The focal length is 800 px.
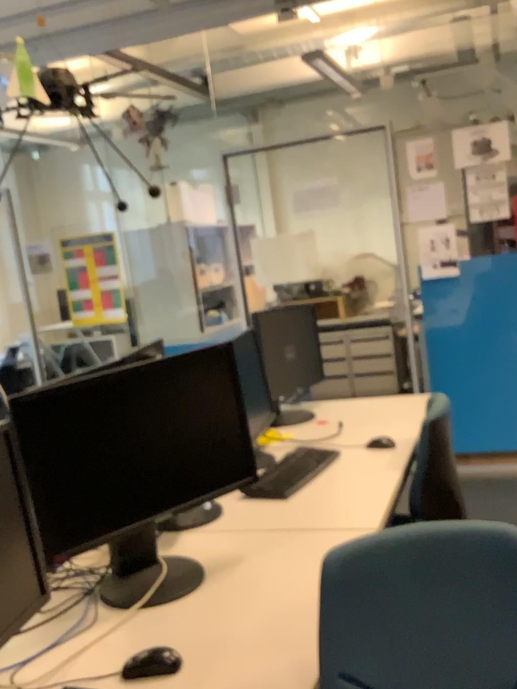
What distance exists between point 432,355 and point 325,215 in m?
1.06

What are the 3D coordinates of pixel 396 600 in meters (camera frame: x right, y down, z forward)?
(0.23, 0.44, 1.35)

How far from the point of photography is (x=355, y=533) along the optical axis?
6.67 ft

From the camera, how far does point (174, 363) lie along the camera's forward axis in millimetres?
1852

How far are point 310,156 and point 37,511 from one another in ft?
11.6

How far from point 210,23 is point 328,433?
9.30ft

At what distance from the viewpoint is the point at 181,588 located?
181 cm

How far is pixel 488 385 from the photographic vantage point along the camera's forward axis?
4.67 metres

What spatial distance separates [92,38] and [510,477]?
3541 mm

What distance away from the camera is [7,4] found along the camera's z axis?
3.90m

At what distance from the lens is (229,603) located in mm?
1708

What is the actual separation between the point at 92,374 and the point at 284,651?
2.36 feet

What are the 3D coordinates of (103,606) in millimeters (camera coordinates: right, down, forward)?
(-344, 584, 1763)

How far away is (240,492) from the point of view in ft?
7.80

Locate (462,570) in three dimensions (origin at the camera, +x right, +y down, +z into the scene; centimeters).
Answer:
(35, 39, 136)

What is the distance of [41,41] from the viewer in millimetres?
4550

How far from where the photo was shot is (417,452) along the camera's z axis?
247cm

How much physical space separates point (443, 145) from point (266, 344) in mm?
1976
